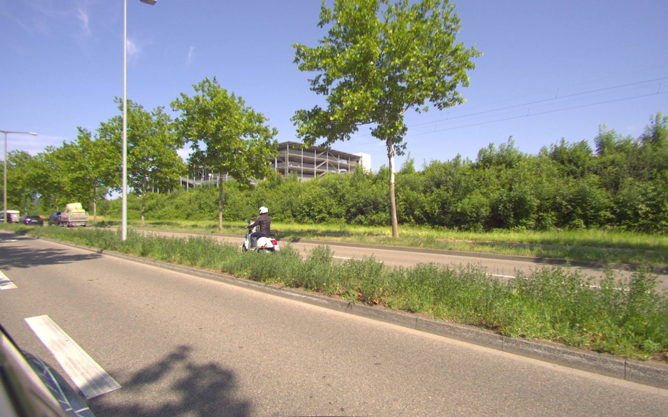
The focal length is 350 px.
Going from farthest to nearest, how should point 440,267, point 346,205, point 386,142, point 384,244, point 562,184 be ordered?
point 346,205
point 562,184
point 386,142
point 384,244
point 440,267

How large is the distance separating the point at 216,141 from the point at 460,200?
18457mm

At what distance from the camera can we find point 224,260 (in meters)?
8.33

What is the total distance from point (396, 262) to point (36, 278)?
9.10m

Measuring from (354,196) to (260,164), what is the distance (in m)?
10.7

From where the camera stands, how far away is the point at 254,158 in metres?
27.1

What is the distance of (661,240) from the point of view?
50.9 feet

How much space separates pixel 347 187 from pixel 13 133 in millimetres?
36221

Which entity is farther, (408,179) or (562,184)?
(408,179)

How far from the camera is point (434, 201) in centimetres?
2570

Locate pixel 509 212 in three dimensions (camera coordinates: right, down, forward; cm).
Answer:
(1129, 34, 2170)

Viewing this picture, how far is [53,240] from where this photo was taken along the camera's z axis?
58.4ft

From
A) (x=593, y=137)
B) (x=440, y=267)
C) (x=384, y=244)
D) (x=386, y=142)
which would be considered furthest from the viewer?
(x=593, y=137)

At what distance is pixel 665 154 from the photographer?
20435mm

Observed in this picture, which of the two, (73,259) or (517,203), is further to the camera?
(517,203)

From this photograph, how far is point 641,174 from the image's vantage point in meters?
20.7

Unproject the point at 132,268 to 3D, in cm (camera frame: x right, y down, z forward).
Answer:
(-529, 160, 934)

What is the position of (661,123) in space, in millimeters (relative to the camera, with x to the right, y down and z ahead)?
(21988, -5367, 22957)

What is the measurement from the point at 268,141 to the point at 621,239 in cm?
2116

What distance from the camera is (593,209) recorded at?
19630 millimetres

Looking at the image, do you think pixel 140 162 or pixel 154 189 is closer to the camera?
pixel 140 162

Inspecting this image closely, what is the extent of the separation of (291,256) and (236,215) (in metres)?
36.1

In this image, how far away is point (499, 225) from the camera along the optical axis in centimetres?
2321
